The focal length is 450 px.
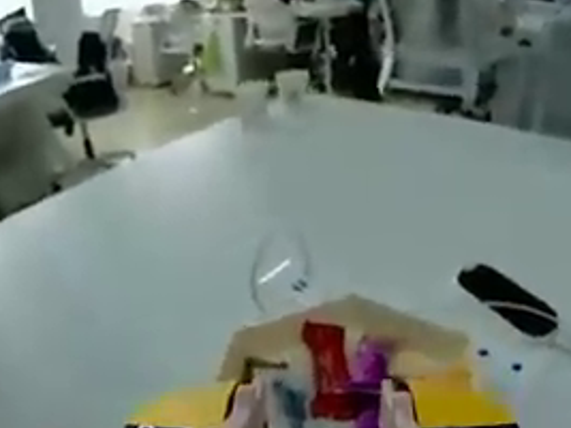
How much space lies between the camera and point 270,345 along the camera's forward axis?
0.379 meters

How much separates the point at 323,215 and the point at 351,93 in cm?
325.9

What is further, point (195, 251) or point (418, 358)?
point (195, 251)

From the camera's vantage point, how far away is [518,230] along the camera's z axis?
0.513 metres

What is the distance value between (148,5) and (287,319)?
4.830 metres

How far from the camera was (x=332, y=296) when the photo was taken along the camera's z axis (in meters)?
0.453

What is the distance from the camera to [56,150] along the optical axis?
2275mm

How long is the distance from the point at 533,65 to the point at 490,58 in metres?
1.200

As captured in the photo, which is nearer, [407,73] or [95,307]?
[95,307]

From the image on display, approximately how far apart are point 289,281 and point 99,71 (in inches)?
83.59

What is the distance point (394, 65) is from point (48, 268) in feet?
6.203

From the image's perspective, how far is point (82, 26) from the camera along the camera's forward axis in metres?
4.237

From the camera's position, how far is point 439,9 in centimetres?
177.7

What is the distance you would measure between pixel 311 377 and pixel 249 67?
147.15 inches

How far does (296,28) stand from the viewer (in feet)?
10.622

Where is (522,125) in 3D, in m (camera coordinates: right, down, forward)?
(0.486, -0.176, 0.824)

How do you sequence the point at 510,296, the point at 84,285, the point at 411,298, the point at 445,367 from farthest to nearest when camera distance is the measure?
the point at 84,285 > the point at 411,298 > the point at 510,296 > the point at 445,367

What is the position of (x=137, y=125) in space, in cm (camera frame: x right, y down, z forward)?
(-121.4, -70.3, 351.5)

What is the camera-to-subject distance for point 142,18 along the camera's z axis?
420.4 cm

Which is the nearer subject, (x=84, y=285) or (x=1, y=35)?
(x=84, y=285)

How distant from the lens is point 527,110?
81.5 cm

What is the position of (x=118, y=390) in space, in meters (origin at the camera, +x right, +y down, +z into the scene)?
(-0.149, 0.158, 0.361)

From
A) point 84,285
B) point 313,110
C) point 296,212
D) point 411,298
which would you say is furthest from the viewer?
point 313,110
